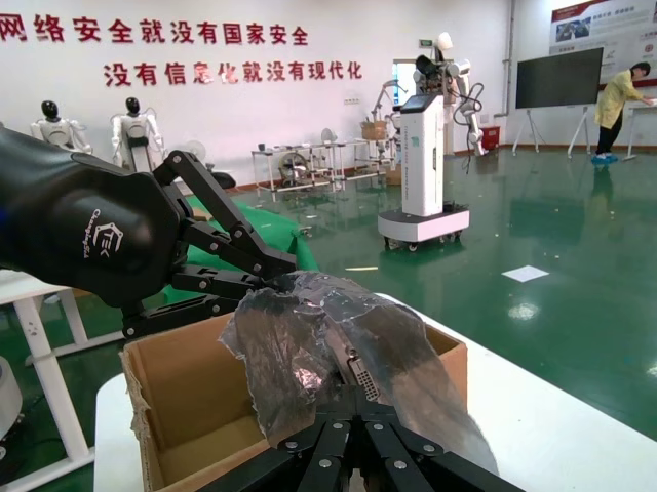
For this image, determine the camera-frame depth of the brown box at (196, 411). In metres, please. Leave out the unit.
0.543
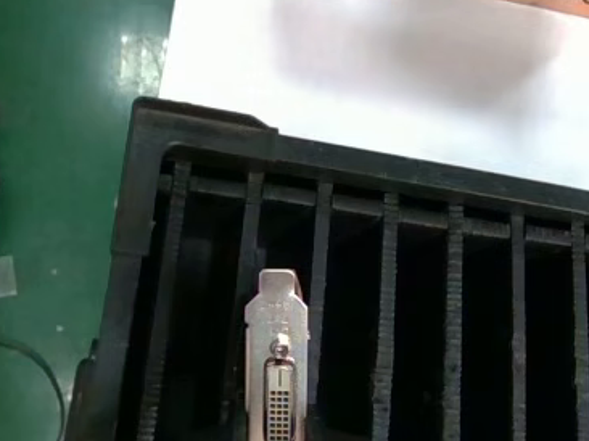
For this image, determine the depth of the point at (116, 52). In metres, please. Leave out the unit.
1.189
